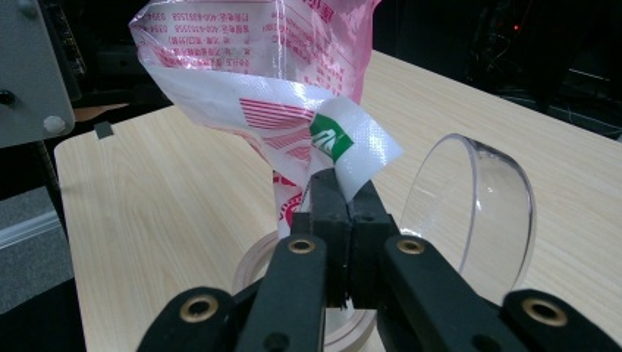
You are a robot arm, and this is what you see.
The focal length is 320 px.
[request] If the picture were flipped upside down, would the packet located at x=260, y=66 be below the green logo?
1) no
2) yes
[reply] 2
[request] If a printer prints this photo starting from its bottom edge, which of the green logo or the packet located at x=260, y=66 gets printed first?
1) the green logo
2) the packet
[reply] 1
